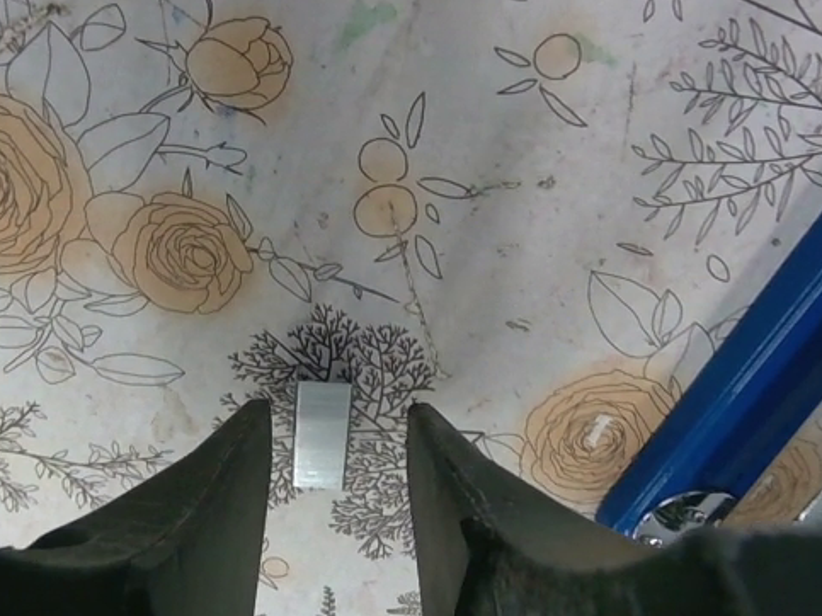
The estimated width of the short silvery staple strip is 0.012 m.
